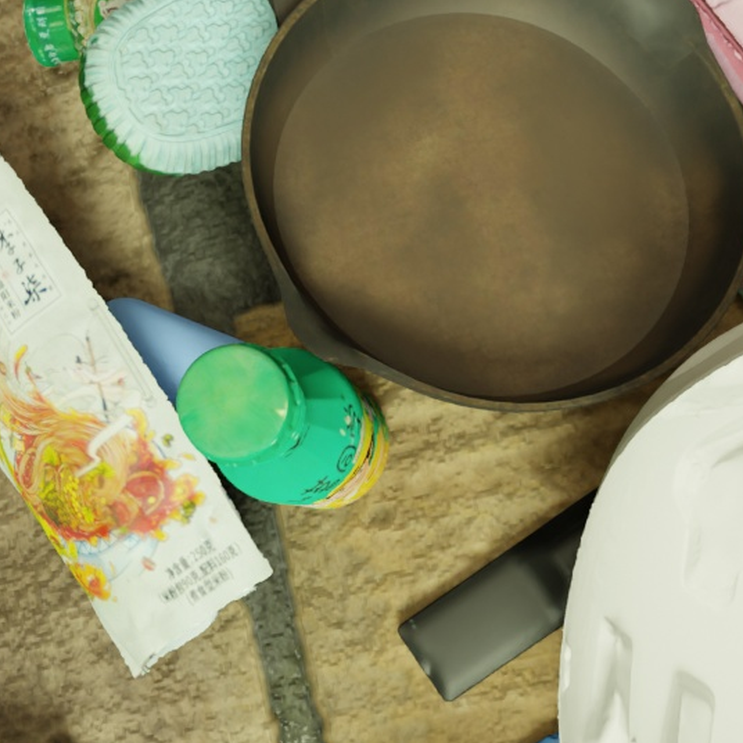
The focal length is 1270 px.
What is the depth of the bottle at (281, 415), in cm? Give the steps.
Endpoints: (182, 427), (387, 428)
Physical size: about 9.0 cm
Size in pixels = sqrt((387 - 182)^2 + (428 - 427)^2) = 205 px
Depth = focal length * physical size / size in pixels = 1270 * 9.0 / 205 = 55.8 cm
